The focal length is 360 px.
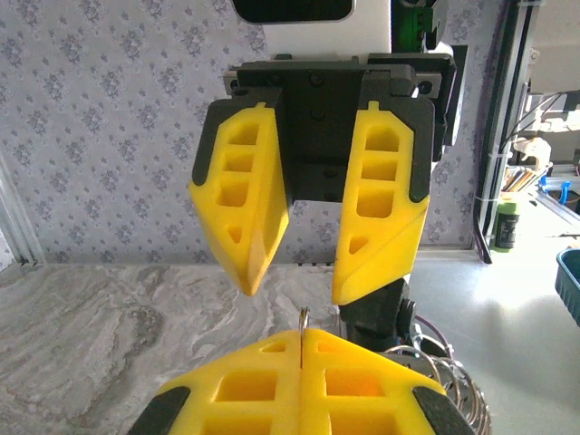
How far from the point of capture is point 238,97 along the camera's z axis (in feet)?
0.44

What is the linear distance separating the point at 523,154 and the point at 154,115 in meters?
1.01

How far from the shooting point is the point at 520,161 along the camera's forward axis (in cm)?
104.1

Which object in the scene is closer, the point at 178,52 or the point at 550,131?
the point at 178,52

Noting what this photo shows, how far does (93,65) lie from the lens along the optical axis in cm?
66.5

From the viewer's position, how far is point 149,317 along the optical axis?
1.964ft

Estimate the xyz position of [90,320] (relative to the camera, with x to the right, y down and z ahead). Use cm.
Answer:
(-34.7, 17.4, 59.8)

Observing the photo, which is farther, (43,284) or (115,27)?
(43,284)

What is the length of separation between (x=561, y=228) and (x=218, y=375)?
96.0 cm

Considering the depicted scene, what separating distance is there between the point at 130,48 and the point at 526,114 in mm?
717

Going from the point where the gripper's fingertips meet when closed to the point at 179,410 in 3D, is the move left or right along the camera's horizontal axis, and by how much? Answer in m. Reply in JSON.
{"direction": "left", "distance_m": 0.020}

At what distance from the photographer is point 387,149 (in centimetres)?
12.3

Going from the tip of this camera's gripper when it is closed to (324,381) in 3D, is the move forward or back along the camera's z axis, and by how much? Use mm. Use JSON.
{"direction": "back", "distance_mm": 26}

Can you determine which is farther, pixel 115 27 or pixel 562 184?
pixel 562 184

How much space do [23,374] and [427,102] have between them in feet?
2.08

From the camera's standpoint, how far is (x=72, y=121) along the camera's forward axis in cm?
71.5

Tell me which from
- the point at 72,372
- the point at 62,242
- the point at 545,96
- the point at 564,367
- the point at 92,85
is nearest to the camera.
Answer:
the point at 564,367

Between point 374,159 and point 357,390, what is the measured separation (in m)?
0.07

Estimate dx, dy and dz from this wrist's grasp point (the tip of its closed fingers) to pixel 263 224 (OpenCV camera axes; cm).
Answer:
(-1.2, -3.3, 2.5)

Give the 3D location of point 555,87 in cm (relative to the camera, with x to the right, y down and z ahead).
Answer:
(44.0, -22.1, 59.4)

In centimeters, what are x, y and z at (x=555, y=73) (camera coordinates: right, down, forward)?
(43.6, -24.1, 58.8)

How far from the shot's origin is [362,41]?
143 millimetres

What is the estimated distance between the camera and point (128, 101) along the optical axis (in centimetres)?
69.0

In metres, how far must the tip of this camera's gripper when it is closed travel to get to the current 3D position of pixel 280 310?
0.53

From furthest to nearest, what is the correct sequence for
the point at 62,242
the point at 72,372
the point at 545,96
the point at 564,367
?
the point at 62,242 > the point at 545,96 > the point at 72,372 > the point at 564,367

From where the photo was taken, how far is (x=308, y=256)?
0.81 meters

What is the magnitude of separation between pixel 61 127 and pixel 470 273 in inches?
33.96
